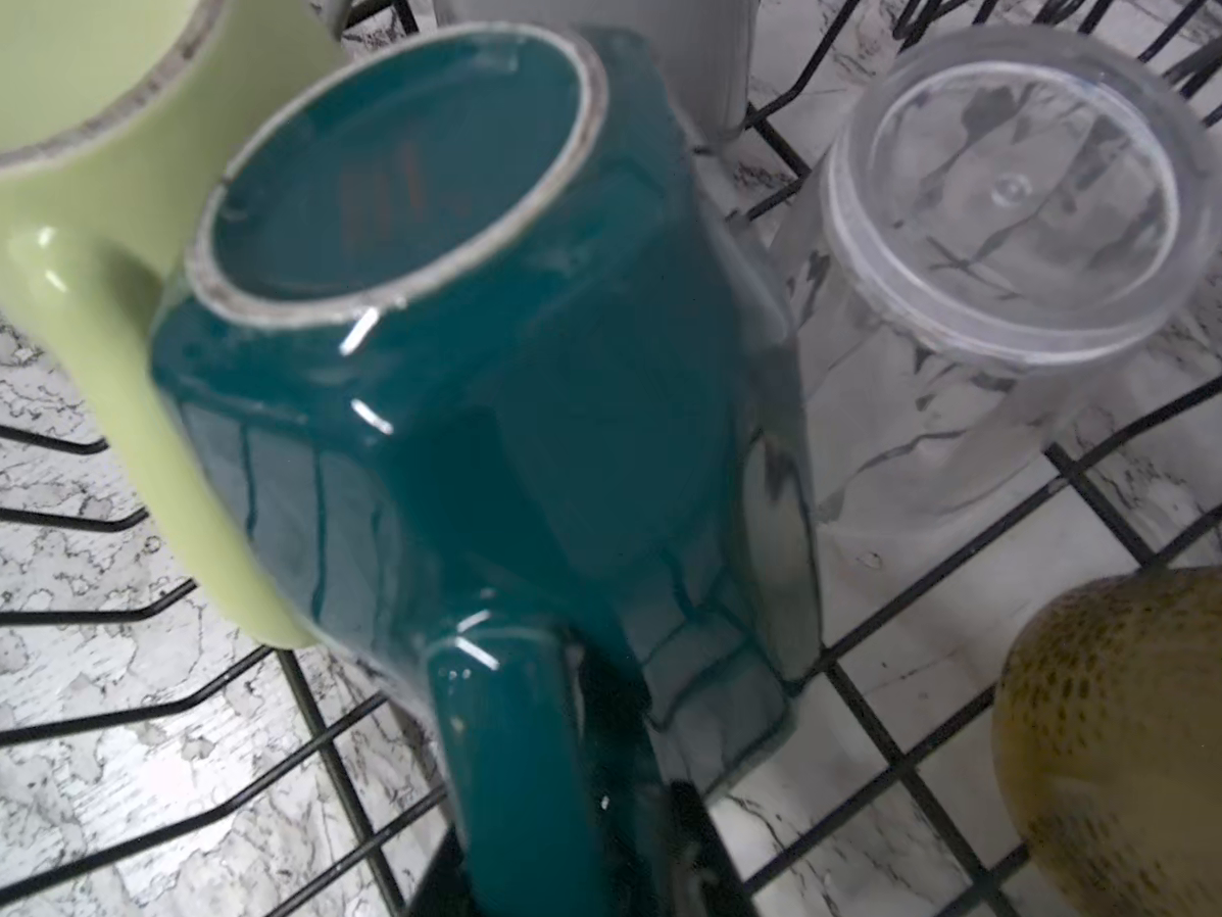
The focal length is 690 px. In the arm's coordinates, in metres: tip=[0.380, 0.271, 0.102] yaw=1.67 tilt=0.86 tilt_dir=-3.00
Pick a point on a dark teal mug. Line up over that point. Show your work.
Dark teal mug: at (476, 372)
Going straight down, the gripper lands at: (581, 832)
Error right in the picture ≈ -0.006 m
Error up in the picture ≈ 0.037 m
Picture right, in the arm's axes = (cos(yaw), sin(yaw)) = (cos(1.67), sin(1.67)) = (-0.099, 0.995)
Picture up, in the arm's axes = (-sin(yaw), cos(yaw)) = (-0.995, -0.099)
Move = error right × picture right + error up × picture up = -0.006 × (-0.099, 0.995) + 0.037 × (-0.995, -0.099) = (-0.036, -0.010) m
Goal = tip + move = (0.380, 0.271) + (-0.036, -0.010) = (0.344, 0.261) m
Length of the move = √((-0.036)² + (-0.010)²) = 0.037 m
Lined up before the move (within 0.02 m)? 0.037 ≥ 0.02, so no
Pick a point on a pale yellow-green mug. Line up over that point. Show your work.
Pale yellow-green mug: at (75, 57)
Going straight down, the gripper lands at: (581, 832)
Error right in the picture ≈ -0.066 m
Error up in the picture ≈ 0.087 m
Picture right, in the arm's axes = (cos(yaw), sin(yaw)) = (cos(1.67), sin(1.67)) = (-0.099, 0.995)
Picture up, in the arm's axes = (-sin(yaw), cos(yaw)) = (-0.995, -0.099)
Move = error right × picture right + error up × picture up = -0.066 × (-0.099, 0.995) + 0.087 × (-0.995, -0.099) = (-0.080, -0.074) m
Goal = tip + move = (0.380, 0.271) + (-0.080, -0.074) = (0.300, 0.197) m
Length of the move = √((-0.080)² + (-0.074)²) = 0.109 m
Lined up before the move (within 0.02 m)? 0.109 ≥ 0.02, so no
